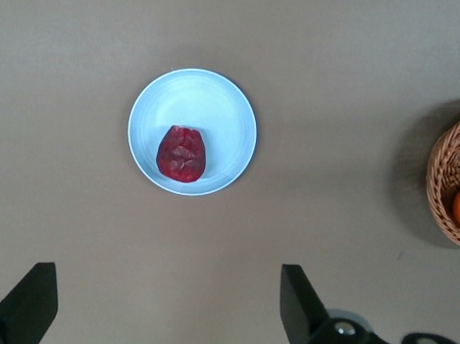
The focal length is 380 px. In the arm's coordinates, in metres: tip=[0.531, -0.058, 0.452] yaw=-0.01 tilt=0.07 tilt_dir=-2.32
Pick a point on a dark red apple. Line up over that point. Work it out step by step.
Dark red apple: at (181, 158)
Going straight down, the gripper lands at: (197, 148)
Gap right in the picture ~ -0.023 m
Gap up in the picture ~ -0.012 m
Picture right, in the arm's axes = (cos(yaw), sin(yaw)) = (cos(-0.01), sin(-0.01)) = (1.000, -0.010)
Picture up, in the arm's axes = (-sin(yaw), cos(yaw)) = (0.010, 1.000)
Move = gap right * picture right + gap up * picture up = -0.023 * (1.000, -0.010) + (-0.012) * (0.010, 1.000) = (-0.023, -0.012) m
New position = tip + move = (0.531, -0.058) + (-0.023, -0.012) = (0.508, -0.070) m
Distance to move = sqrt((-0.023)**2 + (-0.012)**2) = 0.026 m
Lined up before moving (within 0.02 m)? 0.026 >= 0.02, so no
